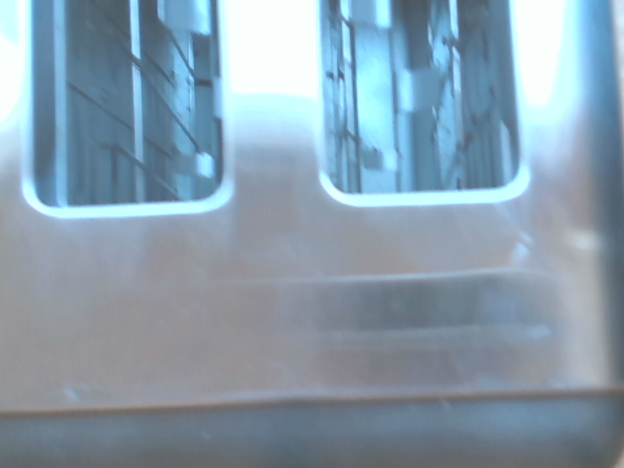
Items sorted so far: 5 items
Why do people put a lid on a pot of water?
A lid traps heat so the water boils faster.
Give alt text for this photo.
A blurry close-up of a shiny metal surface with rounded openings and thin wires inside.
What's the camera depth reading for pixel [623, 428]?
152 millimeters
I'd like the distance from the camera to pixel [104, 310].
150 millimeters
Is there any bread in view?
No, none is visible.
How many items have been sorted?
5 items.
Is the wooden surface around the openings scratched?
It's shiny metal, not wood.
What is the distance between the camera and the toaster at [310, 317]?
148 millimeters
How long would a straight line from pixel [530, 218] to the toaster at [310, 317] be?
45 millimeters
